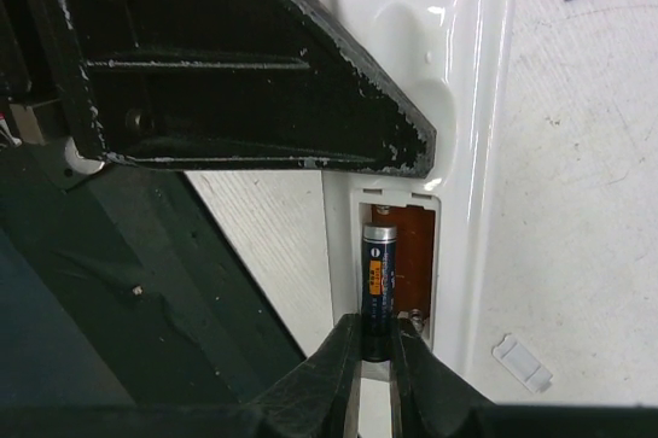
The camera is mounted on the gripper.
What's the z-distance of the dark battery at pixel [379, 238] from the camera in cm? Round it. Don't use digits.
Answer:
Thirteen centimetres
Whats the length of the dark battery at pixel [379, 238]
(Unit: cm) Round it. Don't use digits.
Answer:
Four centimetres
